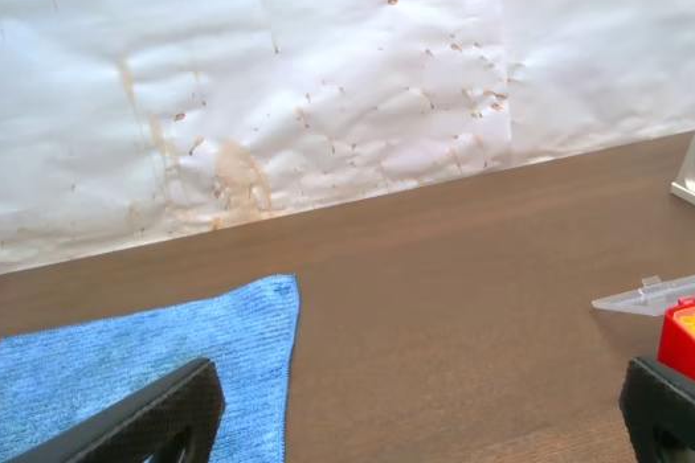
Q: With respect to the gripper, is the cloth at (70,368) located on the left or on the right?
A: left
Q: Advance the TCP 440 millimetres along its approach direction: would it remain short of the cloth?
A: no
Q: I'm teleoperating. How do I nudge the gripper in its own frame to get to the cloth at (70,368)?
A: 313 millimetres to the left, 205 millimetres down, 188 millimetres forward
